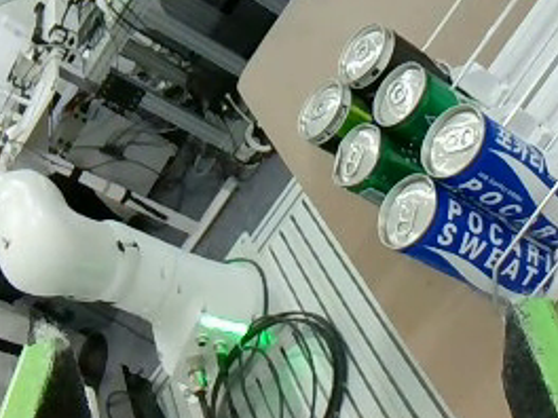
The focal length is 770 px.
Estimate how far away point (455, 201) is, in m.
0.485
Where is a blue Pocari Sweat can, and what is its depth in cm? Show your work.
Position in the image: (476, 159)
Opposite edges: (486, 208), (530, 143)
Span in pixels = √((530 - 486)² + (208 - 143)²) = 78 px
Physical span ≈ 5.1 cm
Depth = focal length · physical span / span in pixels = 770 · 5.1 / 78 = 50.3 cm
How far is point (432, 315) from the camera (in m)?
0.630
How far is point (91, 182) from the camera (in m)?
3.102
